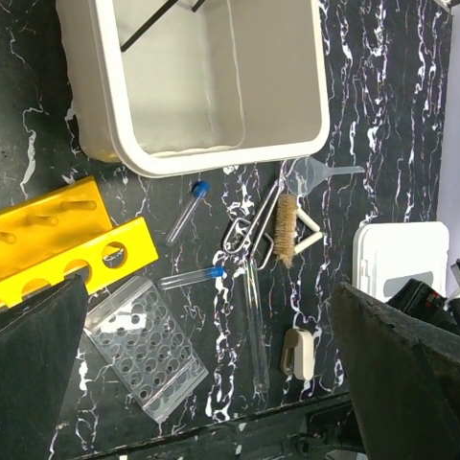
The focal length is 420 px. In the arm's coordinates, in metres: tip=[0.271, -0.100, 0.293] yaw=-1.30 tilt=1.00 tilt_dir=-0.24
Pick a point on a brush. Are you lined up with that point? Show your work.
Brush: pixel (286, 205)
Spot straight below the gripper: (27, 241)
Offset right in the image ≈ 0.319 m
Offset up in the image ≈ 0.035 m
Image right, in the arm's axes = (cos(yaw), sin(yaw)) = (cos(-1.30), sin(-1.30)) = (0.267, -0.964)
Image up, in the arm's axes = (-sin(yaw), cos(yaw)) = (0.964, 0.267)
Move = offset right * image right + offset up * image up = 0.319 * (0.267, -0.964) + 0.035 * (0.964, 0.267) = (0.119, -0.298) m
Goal = tip + move = (0.271, -0.100) + (0.119, -0.298) = (0.390, -0.398) m
Length of the move = sqrt(0.119^2 + (-0.298)^2) = 0.321 m
Lined up (within 0.02 m)? 0.321 >= 0.02, so no
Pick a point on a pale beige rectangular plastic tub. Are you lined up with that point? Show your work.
Pale beige rectangular plastic tub: pixel (203, 101)
Spot straight below the gripper: (27, 241)
Offset right in the image ≈ 0.195 m
Offset up in the image ≈ 0.152 m
Image right, in the arm's axes = (cos(yaw), sin(yaw)) = (cos(-1.30), sin(-1.30)) = (0.267, -0.964)
Image up, in the arm's axes = (-sin(yaw), cos(yaw)) = (0.964, 0.267)
Move = offset right * image right + offset up * image up = 0.195 * (0.267, -0.964) + 0.152 * (0.964, 0.267) = (0.199, -0.147) m
Goal = tip + move = (0.271, -0.100) + (0.199, -0.147) = (0.470, -0.247) m
Length of the move = sqrt(0.199^2 + (-0.147)^2) = 0.247 m
Lined up (within 0.02 m)? 0.247 >= 0.02, so no
